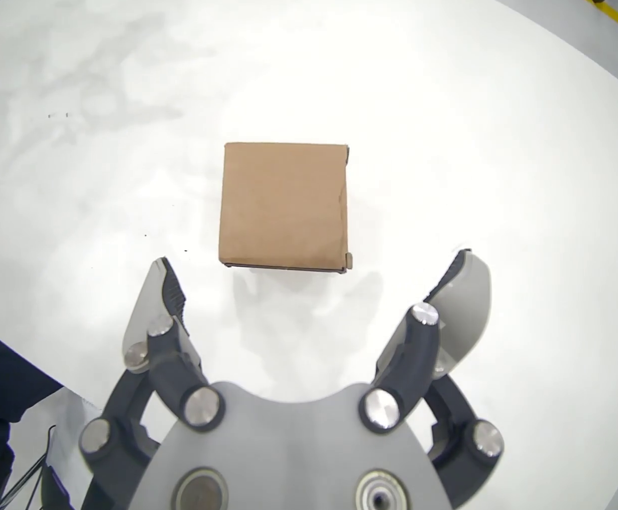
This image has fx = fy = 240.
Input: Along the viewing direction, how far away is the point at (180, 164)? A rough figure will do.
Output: about 9 in
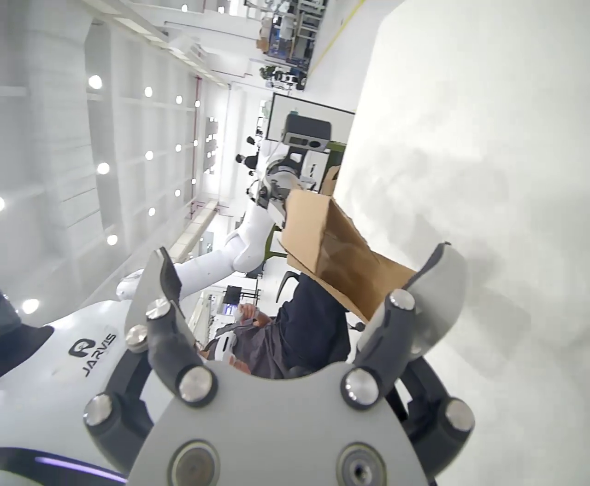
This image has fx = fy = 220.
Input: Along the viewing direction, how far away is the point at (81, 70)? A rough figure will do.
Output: about 140 in
